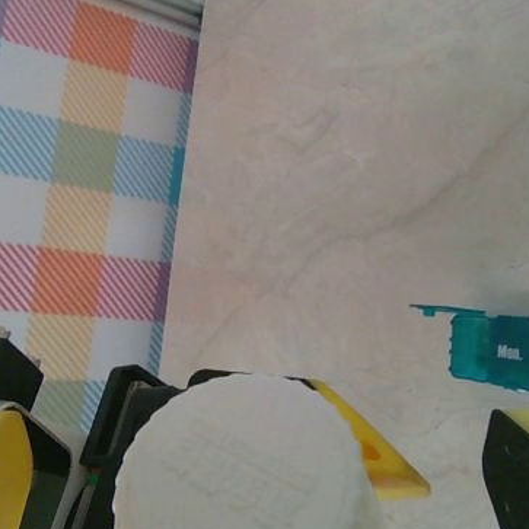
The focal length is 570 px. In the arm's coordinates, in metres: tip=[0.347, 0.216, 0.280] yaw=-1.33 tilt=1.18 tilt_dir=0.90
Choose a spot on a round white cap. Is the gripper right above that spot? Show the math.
Round white cap: at (244, 477)
Spot straight below the gripper: (276, 439)
Offset right in the image ≈ -0.002 m
Offset up in the image ≈ -0.006 m
Image right, in the arm's axes = (cos(yaw), sin(yaw)) = (cos(-1.33), sin(-1.33)) = (0.238, -0.971)
Image up, in the arm's axes = (-sin(yaw), cos(yaw)) = (0.971, 0.238)
Move = offset right * image right + offset up * image up = -0.002 * (0.238, -0.971) + (-0.006) * (0.971, 0.238) = (-0.006, 0.001) m
New position = tip + move = (0.347, 0.216) + (-0.006, 0.001) = (0.341, 0.217) m
Length of the move = sqrt((-0.006)^2 + 0.001^2) = 0.006 m
Lined up (within 0.02 m)? 0.006 < 0.02, so yes
